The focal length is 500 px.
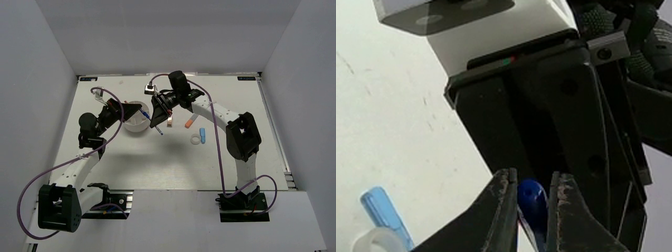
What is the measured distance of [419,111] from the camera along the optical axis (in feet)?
2.280

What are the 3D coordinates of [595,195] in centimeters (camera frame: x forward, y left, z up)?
(19.8, -3.8, -2.8)

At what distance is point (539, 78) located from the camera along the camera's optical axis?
0.639 feet

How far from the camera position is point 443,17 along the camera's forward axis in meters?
0.183

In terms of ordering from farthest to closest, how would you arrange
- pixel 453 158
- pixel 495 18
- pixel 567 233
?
pixel 453 158, pixel 495 18, pixel 567 233

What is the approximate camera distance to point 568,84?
189mm

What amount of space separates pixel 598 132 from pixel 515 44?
50mm

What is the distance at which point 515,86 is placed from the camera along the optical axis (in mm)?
200

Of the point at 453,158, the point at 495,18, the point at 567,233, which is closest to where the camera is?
the point at 567,233

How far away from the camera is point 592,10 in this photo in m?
0.249

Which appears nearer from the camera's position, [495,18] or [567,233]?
[567,233]

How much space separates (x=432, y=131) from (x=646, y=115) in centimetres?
45.2

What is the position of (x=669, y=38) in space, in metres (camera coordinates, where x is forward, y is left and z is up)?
(0.305, -0.105, 0.055)

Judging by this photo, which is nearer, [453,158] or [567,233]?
[567,233]

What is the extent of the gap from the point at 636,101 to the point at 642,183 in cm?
5.6

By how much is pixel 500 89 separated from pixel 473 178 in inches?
20.74

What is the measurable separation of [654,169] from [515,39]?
68.8 centimetres

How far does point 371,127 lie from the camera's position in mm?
597

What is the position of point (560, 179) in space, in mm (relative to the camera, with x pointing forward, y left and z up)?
(135, -16, -15)

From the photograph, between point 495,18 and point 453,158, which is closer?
point 495,18

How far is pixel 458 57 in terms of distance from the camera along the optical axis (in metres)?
0.210

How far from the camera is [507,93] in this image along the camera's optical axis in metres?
0.195

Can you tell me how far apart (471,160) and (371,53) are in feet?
0.664
